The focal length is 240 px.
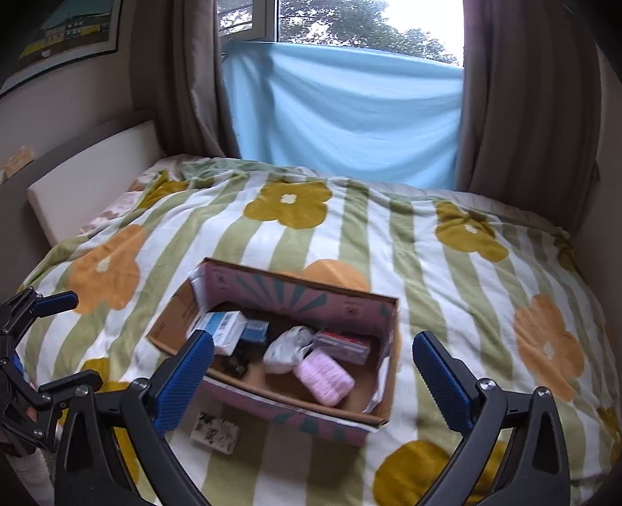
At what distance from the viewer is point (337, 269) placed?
0.473 m

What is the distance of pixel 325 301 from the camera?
0.333 meters

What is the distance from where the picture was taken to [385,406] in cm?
19.9

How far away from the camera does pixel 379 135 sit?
35.53 inches

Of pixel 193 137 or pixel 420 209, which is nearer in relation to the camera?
pixel 420 209

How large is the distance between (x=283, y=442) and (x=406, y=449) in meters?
0.162

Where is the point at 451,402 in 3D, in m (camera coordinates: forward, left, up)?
(0.066, -0.052, -0.051)

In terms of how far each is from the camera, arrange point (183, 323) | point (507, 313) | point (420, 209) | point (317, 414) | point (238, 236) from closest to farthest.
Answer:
1. point (317, 414)
2. point (183, 323)
3. point (507, 313)
4. point (238, 236)
5. point (420, 209)

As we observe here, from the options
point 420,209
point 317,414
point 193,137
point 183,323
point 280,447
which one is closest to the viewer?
point 317,414

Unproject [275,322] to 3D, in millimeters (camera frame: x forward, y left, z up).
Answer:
(384, 58, -95)

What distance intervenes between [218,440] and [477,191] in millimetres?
1153

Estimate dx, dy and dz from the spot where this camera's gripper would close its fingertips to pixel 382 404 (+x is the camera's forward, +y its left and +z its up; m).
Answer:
(0.076, -0.071, -0.105)

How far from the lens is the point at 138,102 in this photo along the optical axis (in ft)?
2.254

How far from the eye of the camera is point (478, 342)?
329mm

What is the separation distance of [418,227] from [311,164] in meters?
0.611

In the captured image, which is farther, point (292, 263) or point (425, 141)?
point (425, 141)

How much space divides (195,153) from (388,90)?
892 millimetres

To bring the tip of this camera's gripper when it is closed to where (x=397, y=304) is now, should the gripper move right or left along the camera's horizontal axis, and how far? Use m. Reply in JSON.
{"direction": "right", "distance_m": 0.111}

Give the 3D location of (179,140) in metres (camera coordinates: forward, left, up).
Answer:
(0.881, 0.618, 0.578)

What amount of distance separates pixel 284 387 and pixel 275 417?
48 millimetres

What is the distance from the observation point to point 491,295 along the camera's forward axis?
1.320 ft

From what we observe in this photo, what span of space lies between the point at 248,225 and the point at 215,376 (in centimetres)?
41.3

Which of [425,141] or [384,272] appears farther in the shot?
[425,141]

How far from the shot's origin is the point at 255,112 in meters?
0.899

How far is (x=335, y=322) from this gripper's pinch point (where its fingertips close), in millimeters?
234

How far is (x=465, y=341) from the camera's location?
0.335 m

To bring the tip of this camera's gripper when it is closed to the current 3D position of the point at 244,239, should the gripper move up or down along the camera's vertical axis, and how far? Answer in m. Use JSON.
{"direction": "up", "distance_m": 0.092}
